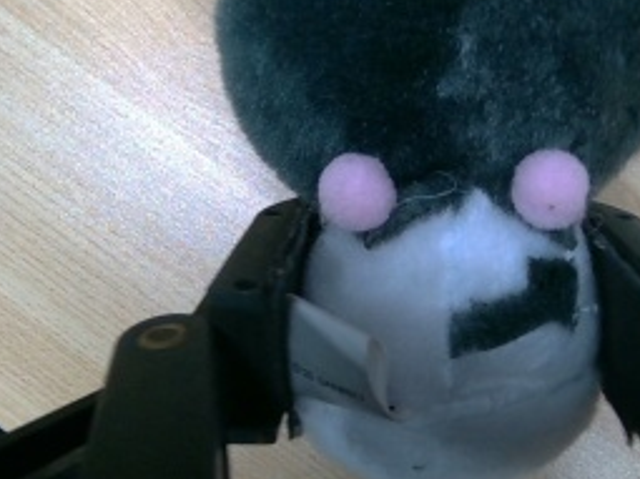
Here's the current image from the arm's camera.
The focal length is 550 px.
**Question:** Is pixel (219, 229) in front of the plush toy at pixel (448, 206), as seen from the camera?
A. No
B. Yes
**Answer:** A. No

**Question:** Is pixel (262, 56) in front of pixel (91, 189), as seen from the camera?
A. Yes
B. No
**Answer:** A. Yes

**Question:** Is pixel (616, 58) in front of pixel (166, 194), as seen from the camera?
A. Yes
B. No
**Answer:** A. Yes

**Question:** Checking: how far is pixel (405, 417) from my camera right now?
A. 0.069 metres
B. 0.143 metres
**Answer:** A. 0.069 metres

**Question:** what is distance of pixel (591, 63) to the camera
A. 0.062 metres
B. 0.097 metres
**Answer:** A. 0.062 metres

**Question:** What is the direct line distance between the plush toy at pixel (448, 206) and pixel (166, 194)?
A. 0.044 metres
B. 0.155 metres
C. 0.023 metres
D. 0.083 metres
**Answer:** D. 0.083 metres

